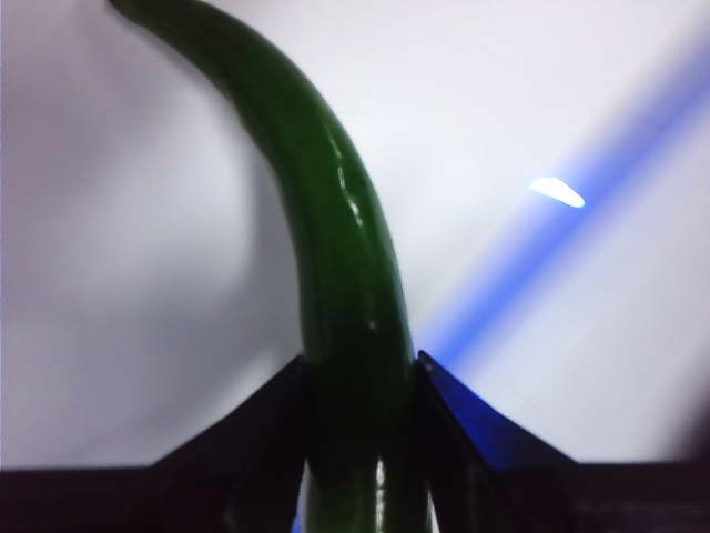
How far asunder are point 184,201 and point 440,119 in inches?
3.07

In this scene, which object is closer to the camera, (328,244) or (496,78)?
(328,244)

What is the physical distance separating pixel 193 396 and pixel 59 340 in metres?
0.04

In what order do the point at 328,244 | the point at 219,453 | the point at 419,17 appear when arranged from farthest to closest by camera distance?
the point at 419,17
the point at 328,244
the point at 219,453

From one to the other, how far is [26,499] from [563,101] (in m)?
0.17

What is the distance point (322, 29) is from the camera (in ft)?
0.45

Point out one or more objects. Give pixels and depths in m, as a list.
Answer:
- green cucumber (334, 245): 0.111 m

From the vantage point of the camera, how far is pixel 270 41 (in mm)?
133

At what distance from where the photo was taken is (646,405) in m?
0.20

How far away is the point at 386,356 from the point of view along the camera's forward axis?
0.361 feet

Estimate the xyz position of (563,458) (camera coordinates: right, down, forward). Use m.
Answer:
(0.031, 0.030, 0.079)

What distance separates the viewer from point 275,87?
0.12 metres

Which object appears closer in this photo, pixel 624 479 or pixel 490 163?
pixel 624 479

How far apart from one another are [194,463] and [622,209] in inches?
6.36

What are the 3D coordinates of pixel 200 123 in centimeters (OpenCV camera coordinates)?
(-4.3, -3.7, 13.2)

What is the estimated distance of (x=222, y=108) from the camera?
0.436 feet

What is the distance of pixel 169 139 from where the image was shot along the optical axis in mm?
131

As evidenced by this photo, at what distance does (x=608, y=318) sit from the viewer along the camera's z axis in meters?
0.19
